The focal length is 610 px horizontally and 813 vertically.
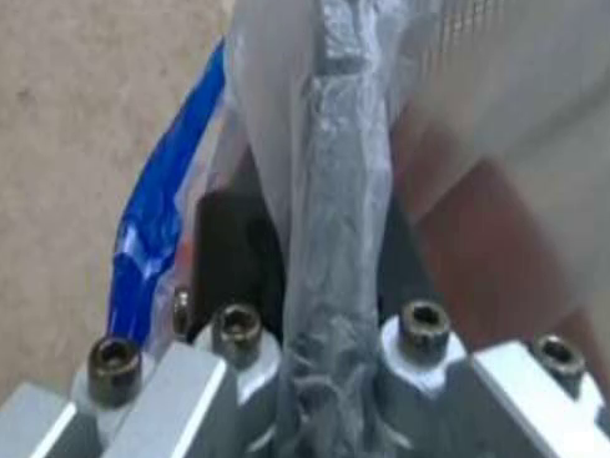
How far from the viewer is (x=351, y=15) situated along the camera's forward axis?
0.100 meters

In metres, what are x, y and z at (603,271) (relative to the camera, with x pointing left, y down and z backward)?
(-0.098, 0.010, -0.215)

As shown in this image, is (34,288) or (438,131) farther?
(34,288)

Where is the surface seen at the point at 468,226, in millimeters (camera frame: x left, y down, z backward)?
(-53, -1, -209)

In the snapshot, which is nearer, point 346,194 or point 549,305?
point 346,194

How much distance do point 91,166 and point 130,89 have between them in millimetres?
71

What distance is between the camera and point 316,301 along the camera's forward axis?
0.095 meters

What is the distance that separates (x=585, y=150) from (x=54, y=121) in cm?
41.3

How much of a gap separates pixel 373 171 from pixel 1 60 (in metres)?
0.473

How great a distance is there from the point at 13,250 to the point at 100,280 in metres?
0.067

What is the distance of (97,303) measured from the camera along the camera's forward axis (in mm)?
455

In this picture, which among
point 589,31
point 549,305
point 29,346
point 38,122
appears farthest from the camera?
point 38,122

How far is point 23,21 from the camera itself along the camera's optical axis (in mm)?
498

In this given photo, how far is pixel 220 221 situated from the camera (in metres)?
0.107

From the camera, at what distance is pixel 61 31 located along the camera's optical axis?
20.16 inches

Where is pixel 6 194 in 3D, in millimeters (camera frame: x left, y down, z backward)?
(230, -20, -447)

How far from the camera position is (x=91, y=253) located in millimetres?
464

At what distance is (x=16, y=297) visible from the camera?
1.401 feet

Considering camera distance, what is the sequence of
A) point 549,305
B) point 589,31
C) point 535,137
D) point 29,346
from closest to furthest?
point 589,31
point 535,137
point 549,305
point 29,346

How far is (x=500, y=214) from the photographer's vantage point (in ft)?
0.680

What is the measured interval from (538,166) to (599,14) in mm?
42

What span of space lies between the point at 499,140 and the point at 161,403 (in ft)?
0.483
